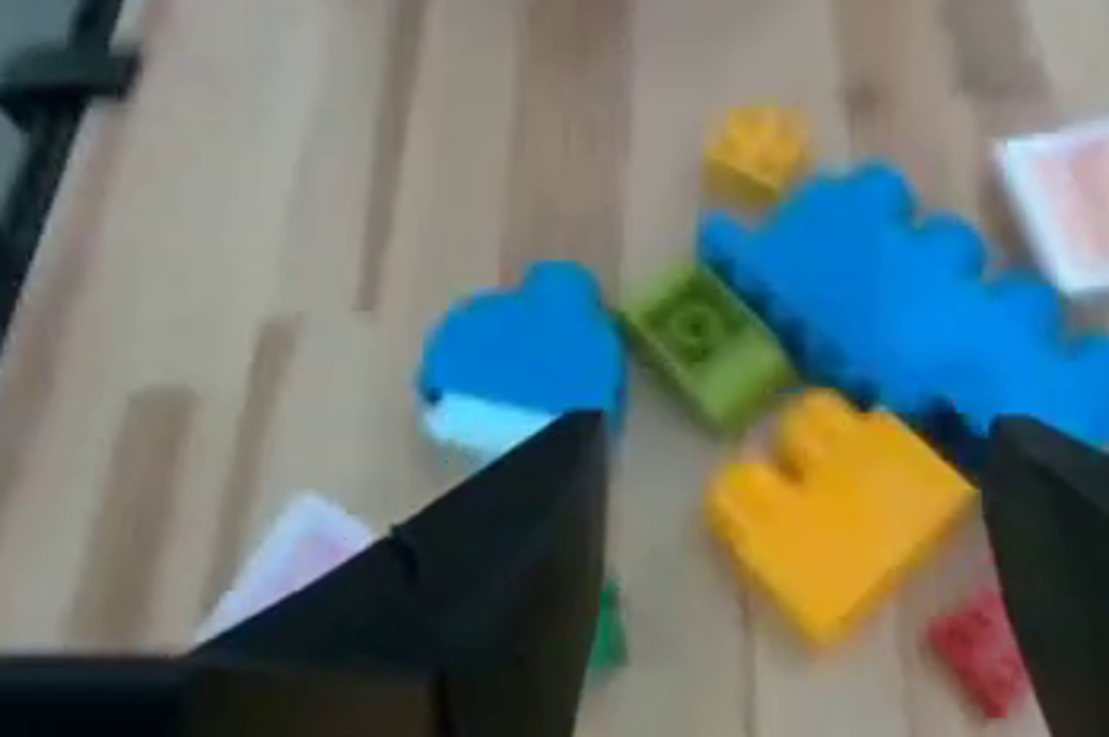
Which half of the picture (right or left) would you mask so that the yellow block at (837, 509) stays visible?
left
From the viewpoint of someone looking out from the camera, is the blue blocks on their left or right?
right
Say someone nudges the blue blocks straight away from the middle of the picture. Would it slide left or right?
right
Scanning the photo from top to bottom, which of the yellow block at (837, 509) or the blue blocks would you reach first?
the blue blocks
